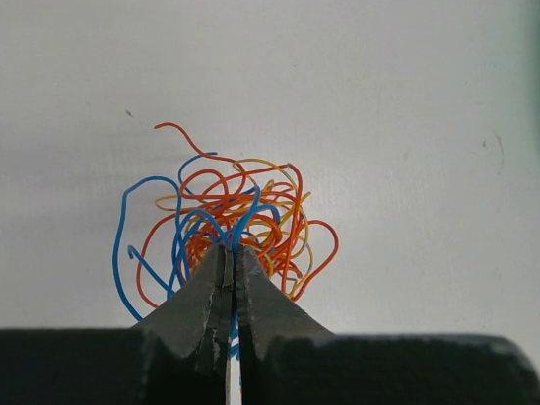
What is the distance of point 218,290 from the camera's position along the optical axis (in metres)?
0.099

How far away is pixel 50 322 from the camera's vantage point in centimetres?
30.0

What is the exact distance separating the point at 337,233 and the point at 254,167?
0.291 ft

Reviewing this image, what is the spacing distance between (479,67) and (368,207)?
166mm

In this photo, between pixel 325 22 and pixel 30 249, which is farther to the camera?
pixel 325 22

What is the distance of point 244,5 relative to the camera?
1.106ft

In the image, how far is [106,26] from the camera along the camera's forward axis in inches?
12.18

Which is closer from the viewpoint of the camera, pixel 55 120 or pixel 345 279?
pixel 55 120

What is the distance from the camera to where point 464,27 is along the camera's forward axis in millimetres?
387

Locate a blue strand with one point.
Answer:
(246, 220)

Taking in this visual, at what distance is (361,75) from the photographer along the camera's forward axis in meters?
0.363

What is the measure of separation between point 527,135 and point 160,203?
33.8 centimetres

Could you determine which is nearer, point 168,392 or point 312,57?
point 168,392

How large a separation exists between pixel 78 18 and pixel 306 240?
0.800 ft

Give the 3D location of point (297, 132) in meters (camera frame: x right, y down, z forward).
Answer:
(0.021, -0.057, 0.349)

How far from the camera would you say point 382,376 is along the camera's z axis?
3.2 cm

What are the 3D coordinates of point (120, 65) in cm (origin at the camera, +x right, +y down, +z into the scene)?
(-11.3, -10.3, 31.2)

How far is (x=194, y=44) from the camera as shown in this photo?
32.6 centimetres
